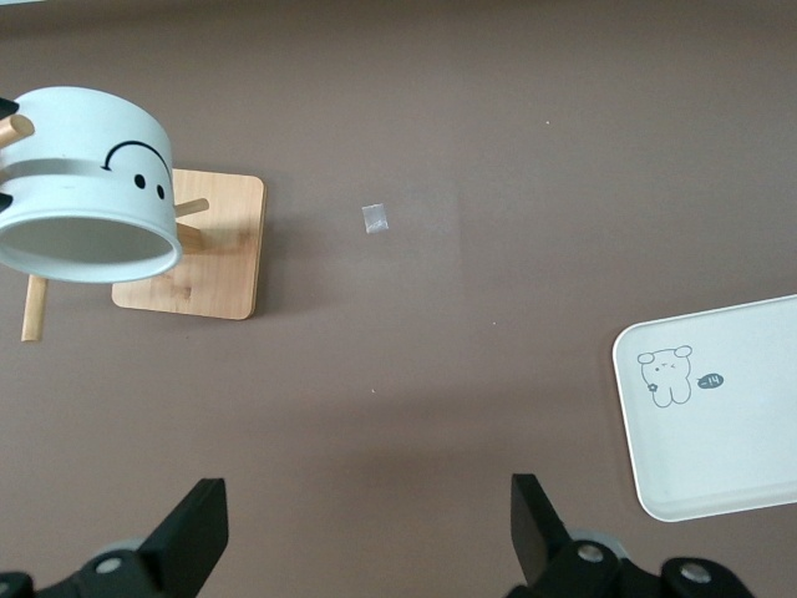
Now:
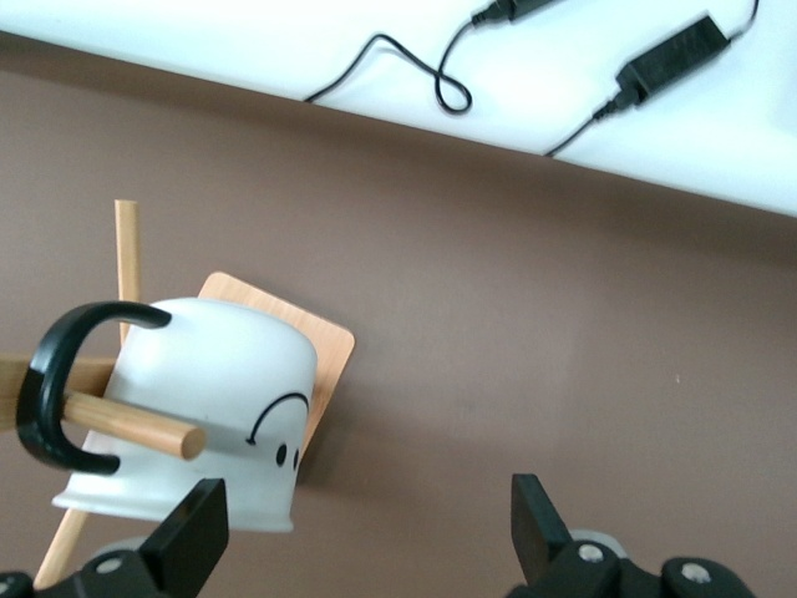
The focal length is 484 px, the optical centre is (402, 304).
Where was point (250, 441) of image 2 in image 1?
[105, 168]
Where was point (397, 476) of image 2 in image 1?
[336, 282]
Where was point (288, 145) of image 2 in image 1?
[152, 36]
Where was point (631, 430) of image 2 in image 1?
[520, 181]
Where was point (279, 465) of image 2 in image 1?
[140, 187]
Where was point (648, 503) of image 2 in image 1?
[549, 237]
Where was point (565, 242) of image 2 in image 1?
[419, 38]
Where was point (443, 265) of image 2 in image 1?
[319, 96]
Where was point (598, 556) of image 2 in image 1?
on the gripper
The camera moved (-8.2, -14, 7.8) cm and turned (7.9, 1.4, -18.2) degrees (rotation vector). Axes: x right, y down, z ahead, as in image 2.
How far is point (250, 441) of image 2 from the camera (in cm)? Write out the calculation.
Match in image 1: (105, 168)
Lens distortion: small
With the camera's turn undone = (105, 168) rotated by (-7.9, -1.4, 18.2) degrees = (147, 151)
Parallax in y = 151 - 441 = -290 px
Pixels from centre = 151 - 304 = -153 px
Depth = (focal length * move down - pixels from centre * move ahead) / parallax = (484 * (-14) - (-153) * 7.8) / (-290) = (-6776 - (-1193.4)) / (-290) = -5582.6 / (-290) = 19.3 cm
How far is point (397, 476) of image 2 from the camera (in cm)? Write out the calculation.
Match in image 1: (336, 282)
Lens distortion: small
With the camera's turn undone = (336, 282) rotated by (-7.9, -1.4, 18.2) degrees = (324, 326)
Parallax in y = 326 - 476 = -150 px
Pixels from centre = 326 - 304 = 22 px
Depth = (focal length * move down - pixels from centre * move ahead) / parallax = (484 * (-14) - 22 * 7.8) / (-150) = (-6776 - 171.6) / (-150) = -6947.6 / (-150) = 46.3 cm
